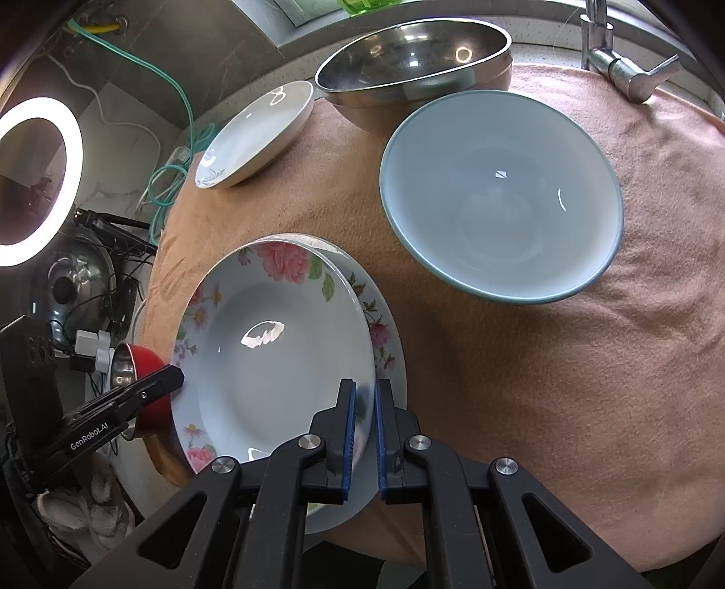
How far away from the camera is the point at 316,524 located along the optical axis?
12.4cm

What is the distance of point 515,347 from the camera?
130 millimetres

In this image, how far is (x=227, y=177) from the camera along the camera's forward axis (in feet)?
0.75

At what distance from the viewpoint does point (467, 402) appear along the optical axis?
135mm

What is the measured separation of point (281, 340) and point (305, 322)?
24 mm

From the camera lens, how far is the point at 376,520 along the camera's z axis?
0.14 metres

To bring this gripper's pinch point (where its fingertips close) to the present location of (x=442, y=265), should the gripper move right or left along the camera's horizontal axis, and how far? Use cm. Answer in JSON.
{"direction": "right", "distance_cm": 2.8}

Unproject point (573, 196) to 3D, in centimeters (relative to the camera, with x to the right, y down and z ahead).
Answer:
(10.0, -5.6, 9.7)

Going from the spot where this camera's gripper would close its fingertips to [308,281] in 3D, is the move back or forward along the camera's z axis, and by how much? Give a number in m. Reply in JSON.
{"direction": "forward", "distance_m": 0.033}

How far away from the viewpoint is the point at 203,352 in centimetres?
19.9

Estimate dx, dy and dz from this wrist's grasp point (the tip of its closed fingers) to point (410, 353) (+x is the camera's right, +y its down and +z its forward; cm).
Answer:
(2.5, -1.5, 2.4)

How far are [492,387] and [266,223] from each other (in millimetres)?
215

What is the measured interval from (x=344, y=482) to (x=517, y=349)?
0.362 ft

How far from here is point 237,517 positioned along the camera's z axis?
5.4 centimetres

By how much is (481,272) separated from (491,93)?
0.10 meters

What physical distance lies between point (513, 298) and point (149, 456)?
1.706 ft

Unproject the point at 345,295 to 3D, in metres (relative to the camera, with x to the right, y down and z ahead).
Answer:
(-0.009, -0.010, 0.139)

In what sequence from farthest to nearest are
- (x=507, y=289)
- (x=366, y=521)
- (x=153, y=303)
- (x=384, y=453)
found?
(x=153, y=303) → (x=366, y=521) → (x=507, y=289) → (x=384, y=453)

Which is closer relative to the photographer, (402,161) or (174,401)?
(402,161)

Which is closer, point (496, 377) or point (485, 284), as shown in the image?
point (485, 284)

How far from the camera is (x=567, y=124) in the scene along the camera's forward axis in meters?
0.08

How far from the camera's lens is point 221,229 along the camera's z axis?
259 millimetres

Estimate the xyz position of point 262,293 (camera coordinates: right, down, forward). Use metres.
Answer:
(-0.071, -0.015, 0.187)

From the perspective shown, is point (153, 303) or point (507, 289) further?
point (153, 303)

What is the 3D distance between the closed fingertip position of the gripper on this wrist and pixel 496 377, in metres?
0.07

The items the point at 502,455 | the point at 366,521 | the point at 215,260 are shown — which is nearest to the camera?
the point at 502,455

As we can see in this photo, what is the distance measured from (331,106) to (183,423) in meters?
0.34
